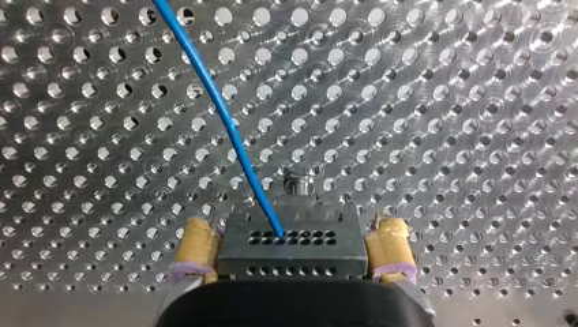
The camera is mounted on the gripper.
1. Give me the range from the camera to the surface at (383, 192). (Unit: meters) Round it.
0.26 m
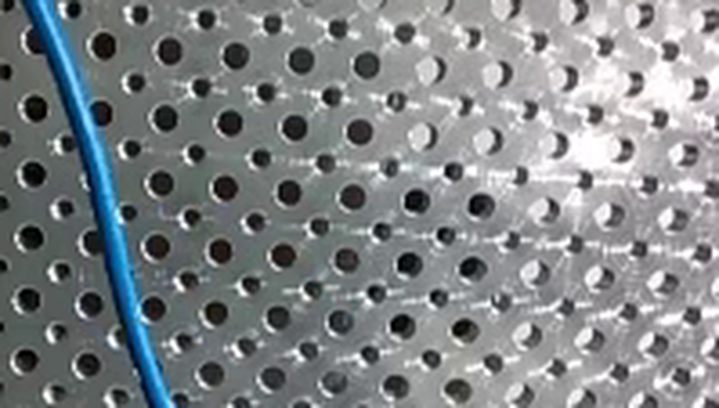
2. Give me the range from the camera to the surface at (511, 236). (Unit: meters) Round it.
0.35 m
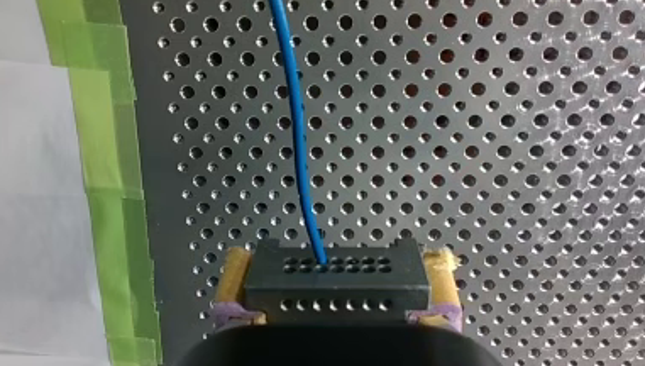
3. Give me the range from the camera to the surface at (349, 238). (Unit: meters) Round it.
0.36 m
